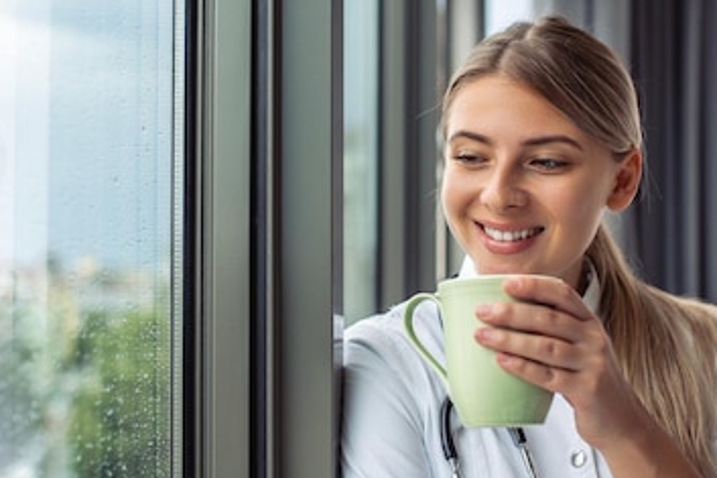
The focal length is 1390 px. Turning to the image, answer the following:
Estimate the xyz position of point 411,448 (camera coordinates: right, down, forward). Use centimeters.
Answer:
(4, 17, 112)

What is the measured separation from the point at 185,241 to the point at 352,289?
957 mm

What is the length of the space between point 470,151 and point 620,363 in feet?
0.87

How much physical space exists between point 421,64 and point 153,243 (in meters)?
1.63

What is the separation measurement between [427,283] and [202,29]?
1.55 m

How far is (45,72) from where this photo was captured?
75 centimetres

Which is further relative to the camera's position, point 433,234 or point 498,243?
point 433,234

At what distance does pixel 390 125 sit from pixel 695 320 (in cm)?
116

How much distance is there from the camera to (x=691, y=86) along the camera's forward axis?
3486 millimetres

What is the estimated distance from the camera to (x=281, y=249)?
107 centimetres

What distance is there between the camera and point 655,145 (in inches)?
139

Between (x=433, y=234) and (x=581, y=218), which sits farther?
(x=433, y=234)

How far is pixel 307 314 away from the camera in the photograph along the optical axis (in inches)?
42.1

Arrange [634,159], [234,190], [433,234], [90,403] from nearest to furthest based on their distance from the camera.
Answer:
1. [90,403]
2. [234,190]
3. [634,159]
4. [433,234]

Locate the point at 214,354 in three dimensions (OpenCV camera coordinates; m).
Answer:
(-0.11, 0.09, 1.03)

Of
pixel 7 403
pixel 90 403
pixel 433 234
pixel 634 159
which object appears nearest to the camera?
pixel 7 403

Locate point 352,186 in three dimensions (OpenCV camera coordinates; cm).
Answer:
(-1, -8, 198)

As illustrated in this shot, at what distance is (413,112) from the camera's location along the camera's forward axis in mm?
2527

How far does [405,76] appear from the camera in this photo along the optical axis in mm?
2433

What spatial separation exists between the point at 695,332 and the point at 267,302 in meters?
0.45

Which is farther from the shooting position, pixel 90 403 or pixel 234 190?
pixel 234 190

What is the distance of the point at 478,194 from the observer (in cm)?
114

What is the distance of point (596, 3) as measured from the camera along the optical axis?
327cm
